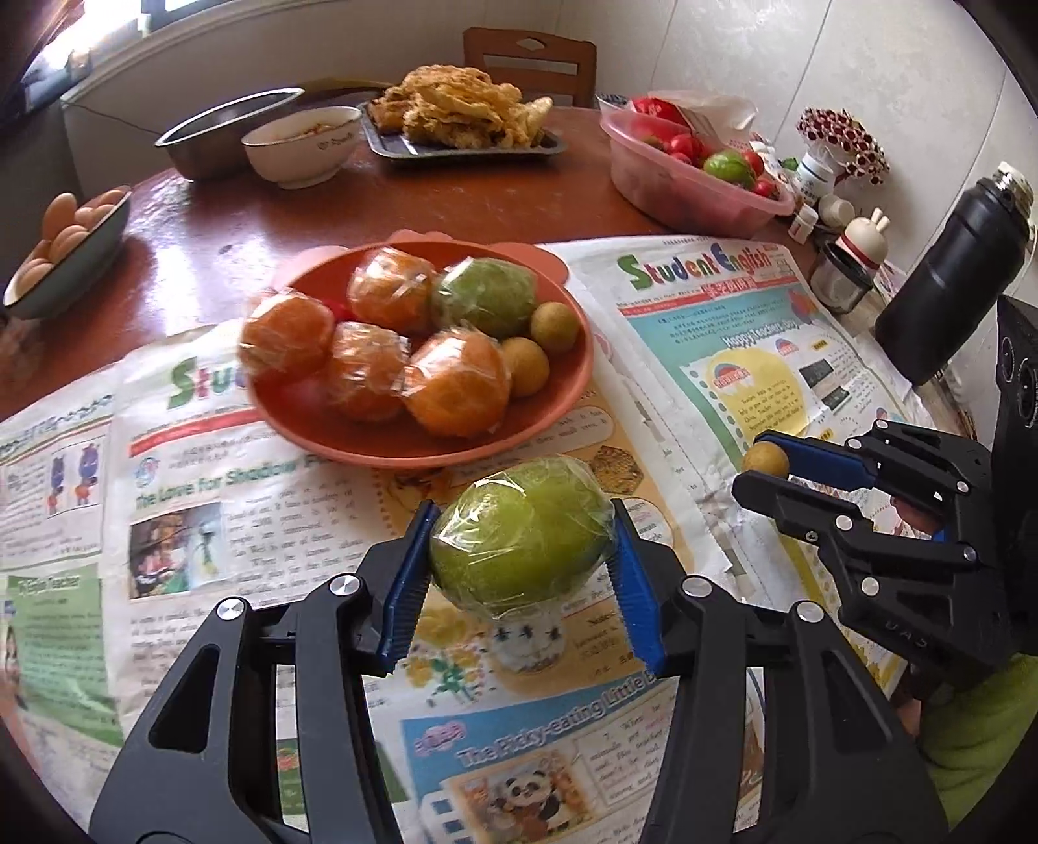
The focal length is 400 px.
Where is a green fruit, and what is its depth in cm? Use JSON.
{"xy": [524, 537], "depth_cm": 9.1}
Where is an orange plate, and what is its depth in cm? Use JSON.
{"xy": [297, 411], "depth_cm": 14.5}
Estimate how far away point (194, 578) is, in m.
0.111
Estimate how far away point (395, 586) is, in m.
0.079
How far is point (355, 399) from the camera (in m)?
0.140
